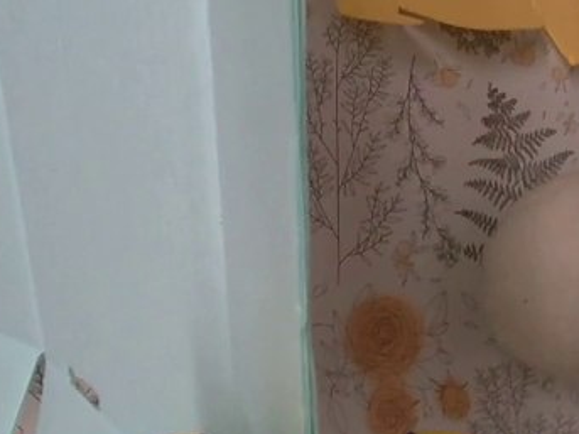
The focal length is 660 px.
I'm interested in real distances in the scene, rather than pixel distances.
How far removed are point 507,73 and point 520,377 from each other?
0.181 meters

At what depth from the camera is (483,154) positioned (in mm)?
386

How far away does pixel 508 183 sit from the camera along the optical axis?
39.0 cm

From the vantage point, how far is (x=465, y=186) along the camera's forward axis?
1.245ft

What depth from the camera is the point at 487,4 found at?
39.1 centimetres

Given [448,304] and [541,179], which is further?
[541,179]

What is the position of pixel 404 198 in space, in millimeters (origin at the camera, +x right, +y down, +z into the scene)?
(64, -10, 366)

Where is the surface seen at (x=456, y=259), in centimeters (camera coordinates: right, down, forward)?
(9.5, 2.4, 37.3)

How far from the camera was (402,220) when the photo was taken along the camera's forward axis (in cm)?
36.5

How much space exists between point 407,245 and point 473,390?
3.56 inches

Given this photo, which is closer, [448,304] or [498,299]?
[498,299]

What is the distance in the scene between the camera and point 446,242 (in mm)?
372

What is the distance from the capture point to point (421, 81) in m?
0.378

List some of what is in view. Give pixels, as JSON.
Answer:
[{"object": "blue sheet", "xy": [63, 113]}]

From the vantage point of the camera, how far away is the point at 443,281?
1.211 ft

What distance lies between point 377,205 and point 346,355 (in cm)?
8.2

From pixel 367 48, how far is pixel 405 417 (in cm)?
20.4

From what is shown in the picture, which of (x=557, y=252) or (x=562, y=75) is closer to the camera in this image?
(x=557, y=252)
